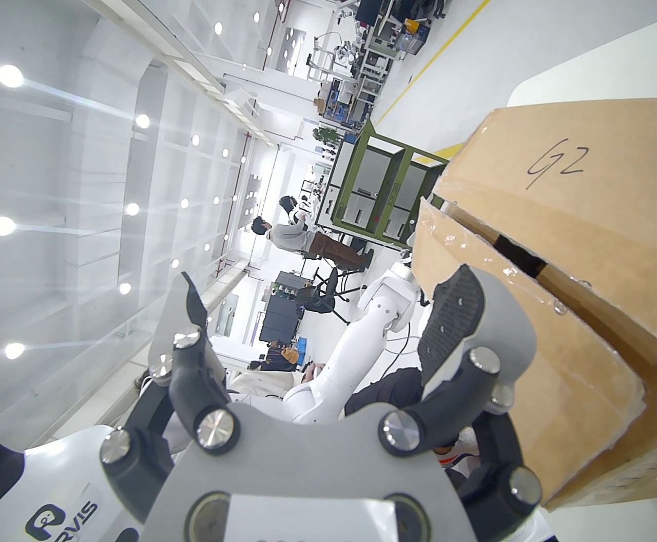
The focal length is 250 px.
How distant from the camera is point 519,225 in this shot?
191mm

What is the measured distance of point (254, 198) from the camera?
5.835 meters

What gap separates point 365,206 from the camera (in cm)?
188.8

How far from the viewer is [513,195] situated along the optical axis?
0.207 meters

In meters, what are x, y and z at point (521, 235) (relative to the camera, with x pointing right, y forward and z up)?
(0.168, 0.187, 0.023)

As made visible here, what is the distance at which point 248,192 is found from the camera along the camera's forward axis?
19.142 ft

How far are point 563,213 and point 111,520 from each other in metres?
0.490

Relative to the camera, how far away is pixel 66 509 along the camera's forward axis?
8.53 inches

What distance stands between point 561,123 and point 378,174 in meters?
1.675

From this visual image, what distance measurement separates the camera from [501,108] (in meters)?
0.261

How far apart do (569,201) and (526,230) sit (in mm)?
34

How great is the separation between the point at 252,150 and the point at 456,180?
6222mm

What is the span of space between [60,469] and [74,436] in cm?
8.8

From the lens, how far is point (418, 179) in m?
1.775

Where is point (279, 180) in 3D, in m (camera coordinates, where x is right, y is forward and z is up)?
(-0.814, 5.761, 1.959)

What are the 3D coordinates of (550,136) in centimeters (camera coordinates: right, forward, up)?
(20.2, 18.7, 10.9)

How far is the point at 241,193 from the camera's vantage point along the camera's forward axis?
582.8cm

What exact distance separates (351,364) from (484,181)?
35.8 cm
